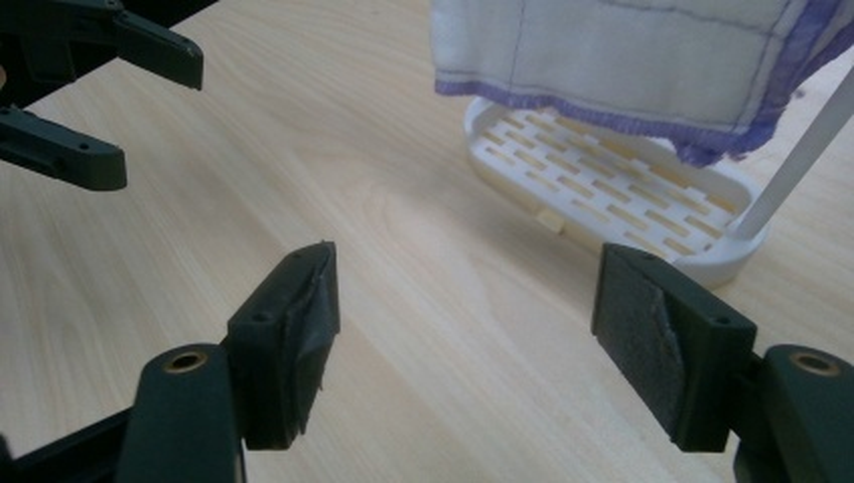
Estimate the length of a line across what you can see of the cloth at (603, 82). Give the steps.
Real span ~ 12.3 cm
Edge pixels: (436, 82), (800, 82)
Apparent span = 800 - 436 = 364 px
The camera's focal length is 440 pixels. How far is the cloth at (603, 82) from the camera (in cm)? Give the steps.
Distance = focal length * real span / apparent span = 440 * 12.3 / 364 = 14.9 cm
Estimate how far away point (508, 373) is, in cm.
19.9
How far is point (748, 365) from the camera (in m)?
0.066
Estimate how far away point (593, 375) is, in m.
0.192
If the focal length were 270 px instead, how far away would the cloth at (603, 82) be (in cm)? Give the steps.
Distance = focal length * real span / apparent span = 270 * 12.3 / 364 = 9.1 cm
